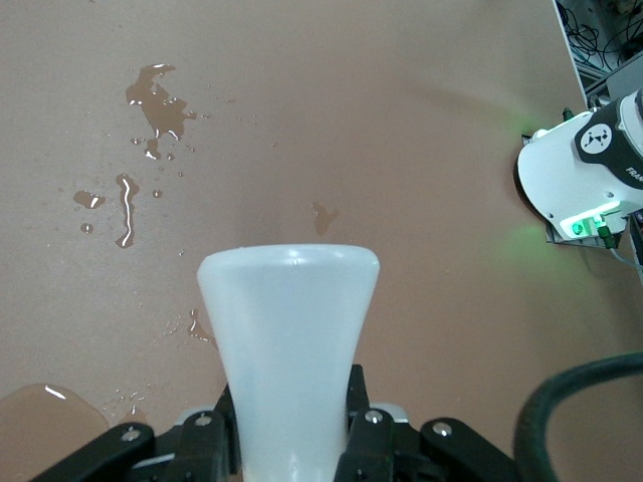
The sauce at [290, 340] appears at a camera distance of 0.123m.
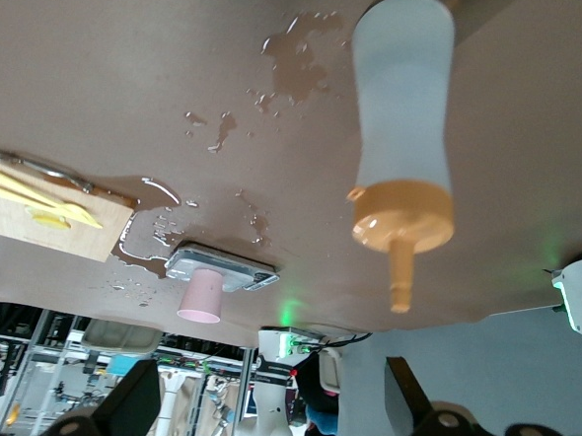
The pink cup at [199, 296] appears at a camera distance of 0.665m.
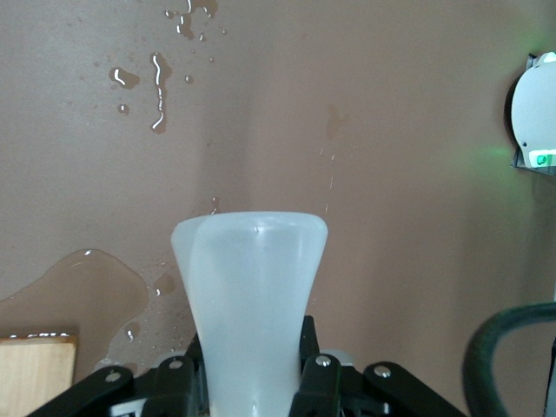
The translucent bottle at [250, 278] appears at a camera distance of 0.122m.
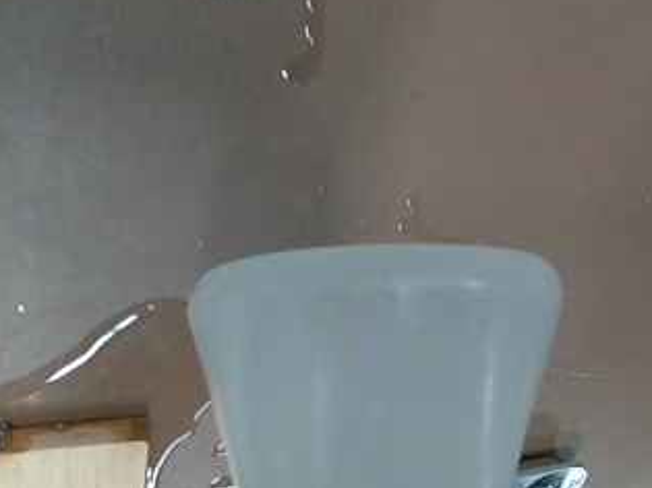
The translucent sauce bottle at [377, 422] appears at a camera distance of 0.125m.
